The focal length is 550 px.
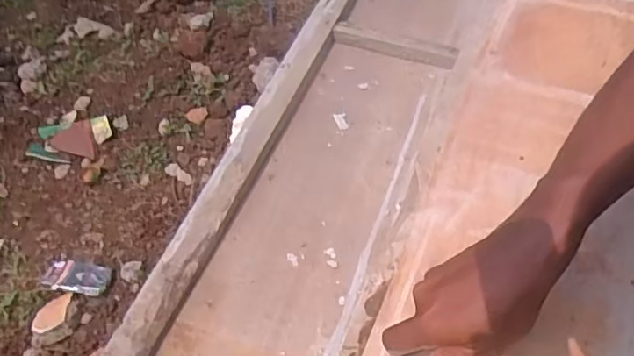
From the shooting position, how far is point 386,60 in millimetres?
1076

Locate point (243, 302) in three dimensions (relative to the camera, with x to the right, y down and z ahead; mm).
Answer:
(-108, 183, 808)

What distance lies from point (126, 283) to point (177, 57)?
0.49 metres

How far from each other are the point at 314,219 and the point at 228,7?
598 millimetres

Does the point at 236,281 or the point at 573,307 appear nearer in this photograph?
the point at 573,307

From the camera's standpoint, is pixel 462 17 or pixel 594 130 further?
pixel 462 17

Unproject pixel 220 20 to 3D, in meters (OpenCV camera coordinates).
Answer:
(-0.210, -0.344, 1.195)

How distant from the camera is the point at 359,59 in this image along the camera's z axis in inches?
42.57

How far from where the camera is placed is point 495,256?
1.201 feet

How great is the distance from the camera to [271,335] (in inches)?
30.68

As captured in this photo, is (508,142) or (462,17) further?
(462,17)

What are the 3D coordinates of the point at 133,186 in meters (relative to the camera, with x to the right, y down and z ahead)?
(-0.332, 0.015, 0.992)

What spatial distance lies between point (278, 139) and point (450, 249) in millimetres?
529

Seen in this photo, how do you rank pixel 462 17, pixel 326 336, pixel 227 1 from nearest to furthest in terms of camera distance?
pixel 326 336 → pixel 462 17 → pixel 227 1

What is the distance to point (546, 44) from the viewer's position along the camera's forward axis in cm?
60.4

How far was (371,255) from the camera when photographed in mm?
850

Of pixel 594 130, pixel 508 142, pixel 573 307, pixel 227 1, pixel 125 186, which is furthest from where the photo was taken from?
pixel 227 1

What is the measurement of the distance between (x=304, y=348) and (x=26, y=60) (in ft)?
2.87

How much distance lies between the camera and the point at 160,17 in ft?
4.08

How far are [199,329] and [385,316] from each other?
0.41m

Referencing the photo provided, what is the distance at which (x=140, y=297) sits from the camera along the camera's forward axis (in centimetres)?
78.0

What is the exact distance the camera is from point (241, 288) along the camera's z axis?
823mm

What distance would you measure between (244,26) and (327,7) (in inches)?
7.29
